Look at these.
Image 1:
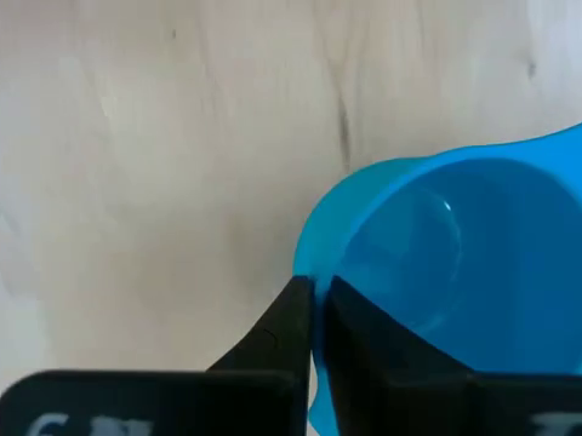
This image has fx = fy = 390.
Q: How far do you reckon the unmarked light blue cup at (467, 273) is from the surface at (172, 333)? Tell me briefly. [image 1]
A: ~12.5 cm
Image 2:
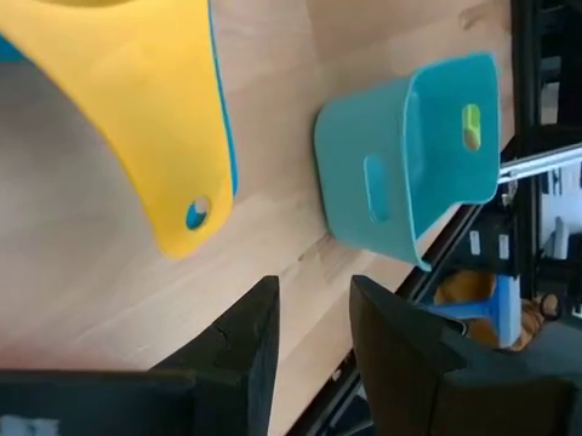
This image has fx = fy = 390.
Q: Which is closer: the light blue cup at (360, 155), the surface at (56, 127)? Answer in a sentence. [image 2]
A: The surface at (56, 127) is nearer.
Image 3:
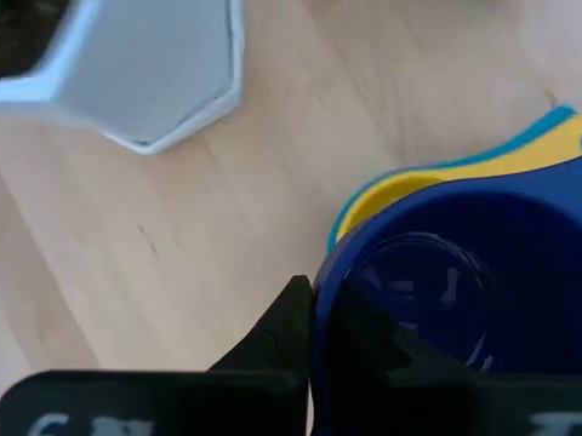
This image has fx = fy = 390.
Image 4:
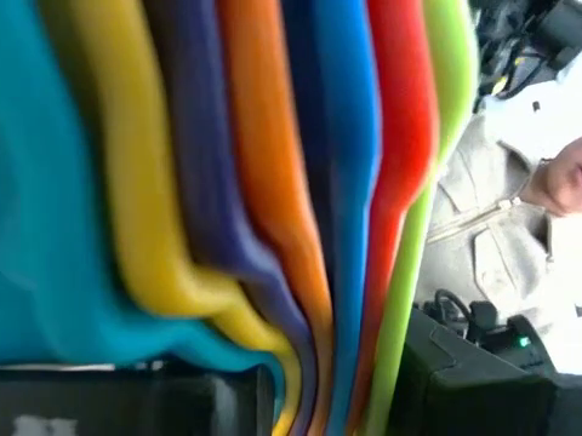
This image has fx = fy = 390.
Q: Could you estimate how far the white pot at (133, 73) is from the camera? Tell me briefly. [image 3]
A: Approximately 14.8 cm.
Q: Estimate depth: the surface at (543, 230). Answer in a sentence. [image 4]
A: It's roughly 63.6 cm from the lens.
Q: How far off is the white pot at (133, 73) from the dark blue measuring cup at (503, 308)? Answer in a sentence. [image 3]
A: They're about 15.7 cm apart.
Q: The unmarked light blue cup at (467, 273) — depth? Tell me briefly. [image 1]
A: Close to 15.4 cm.
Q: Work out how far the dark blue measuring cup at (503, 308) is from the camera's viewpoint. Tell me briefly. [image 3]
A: 13.1 cm or so.
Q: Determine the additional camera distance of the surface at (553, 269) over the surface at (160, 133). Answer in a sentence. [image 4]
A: It's 56.7 cm farther away.
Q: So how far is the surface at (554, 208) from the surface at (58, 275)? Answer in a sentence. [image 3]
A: That's roughly 28.3 cm.
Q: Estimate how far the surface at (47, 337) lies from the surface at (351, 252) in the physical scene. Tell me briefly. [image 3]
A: About 26.3 cm, straight-line.
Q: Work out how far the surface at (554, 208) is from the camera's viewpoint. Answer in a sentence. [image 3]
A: The depth is 10.4 cm.
